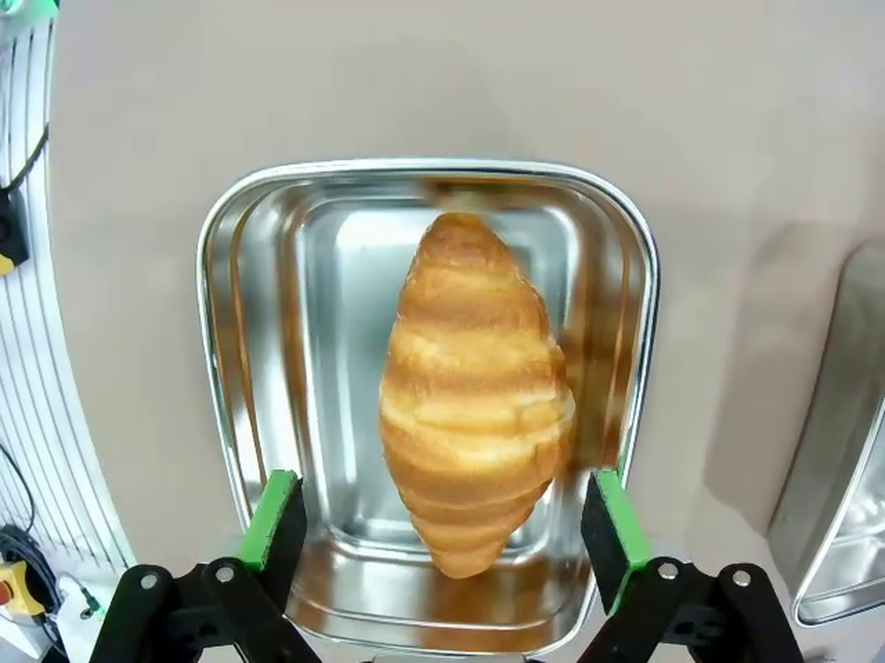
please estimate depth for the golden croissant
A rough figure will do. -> 15 cm.
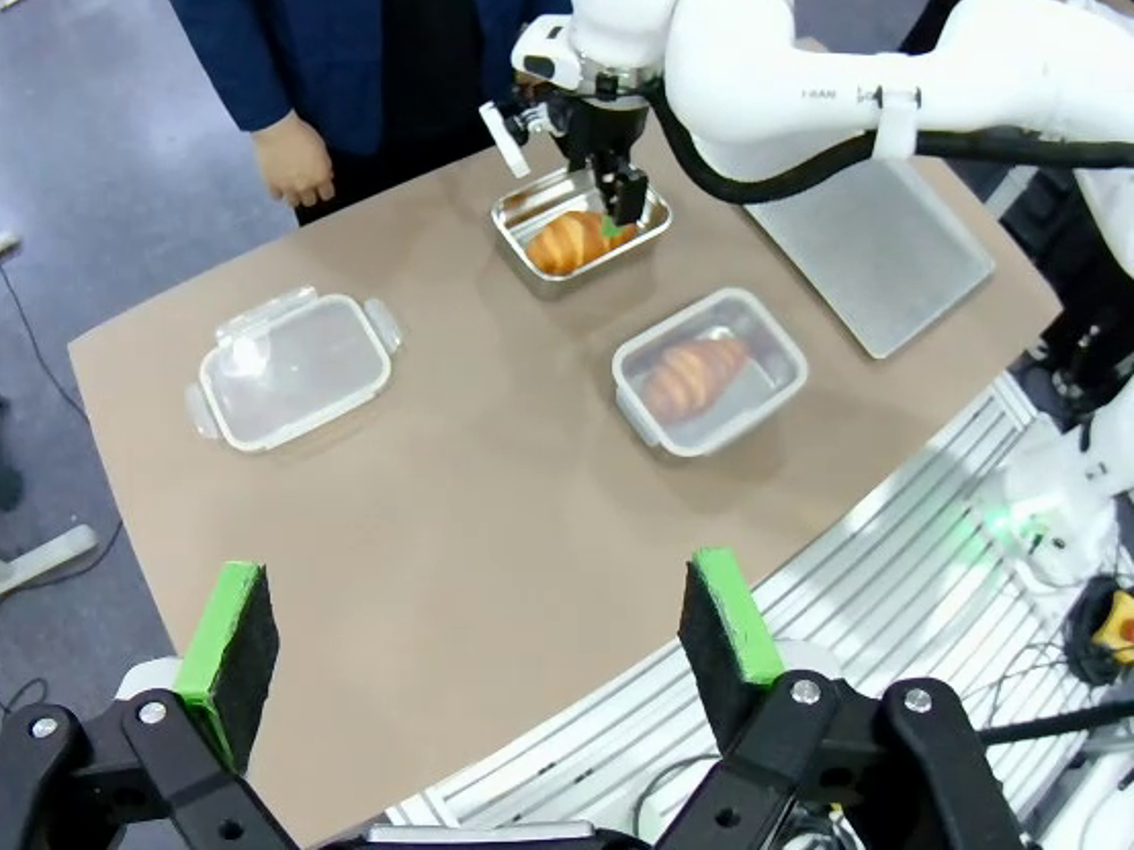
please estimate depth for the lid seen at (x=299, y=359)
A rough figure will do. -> 76 cm.
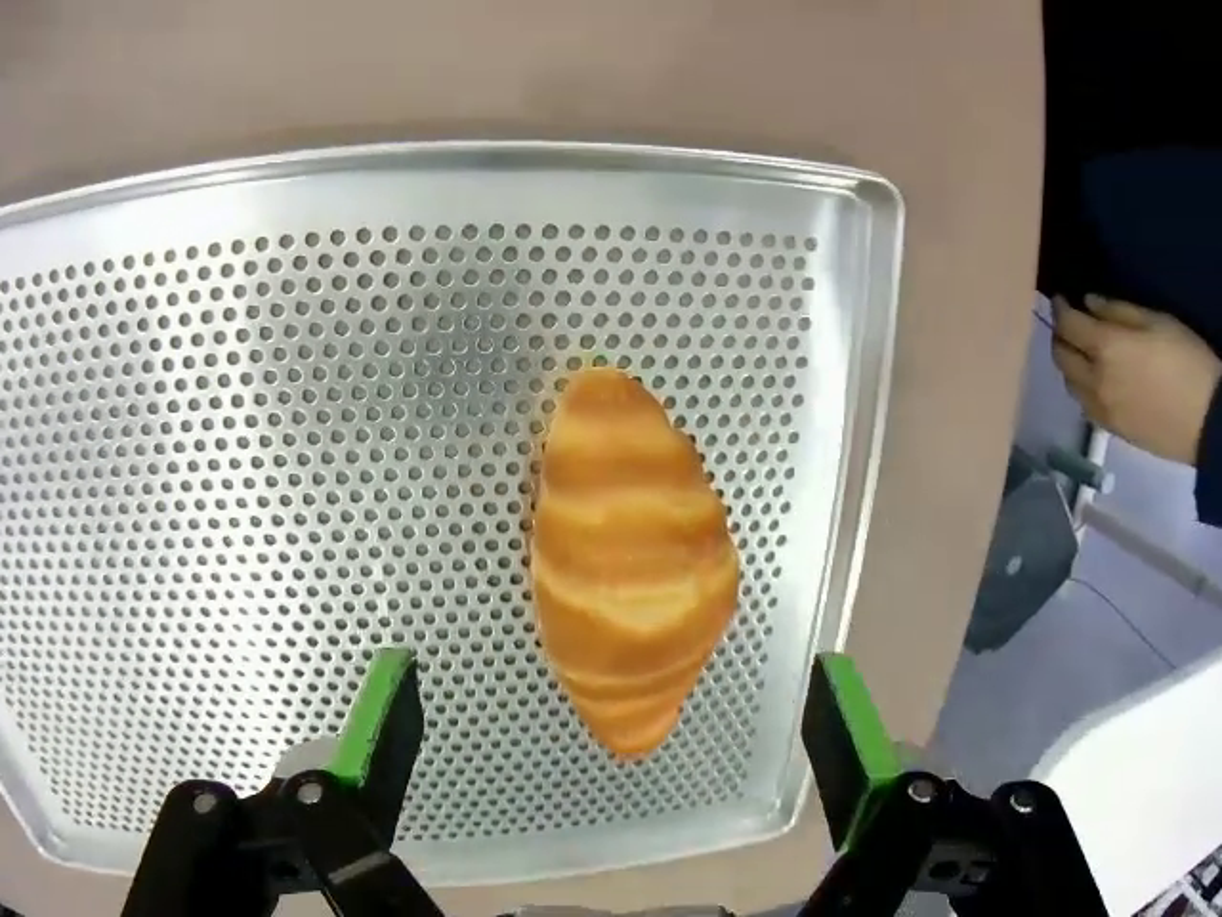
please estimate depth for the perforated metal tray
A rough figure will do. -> 20 cm.
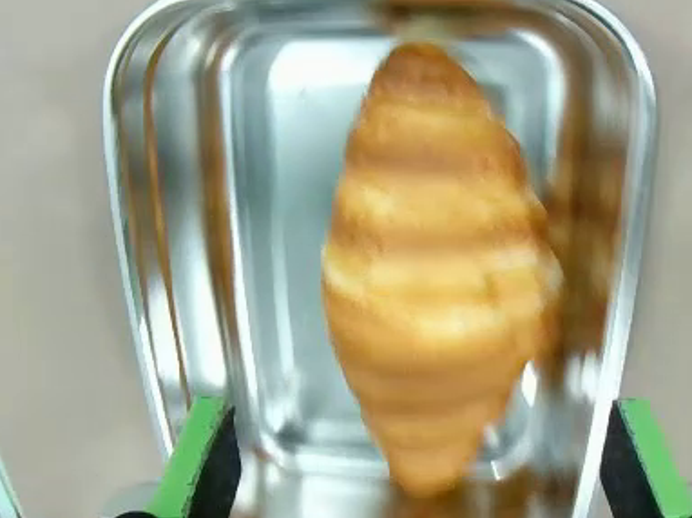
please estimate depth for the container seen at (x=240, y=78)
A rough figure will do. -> 19 cm.
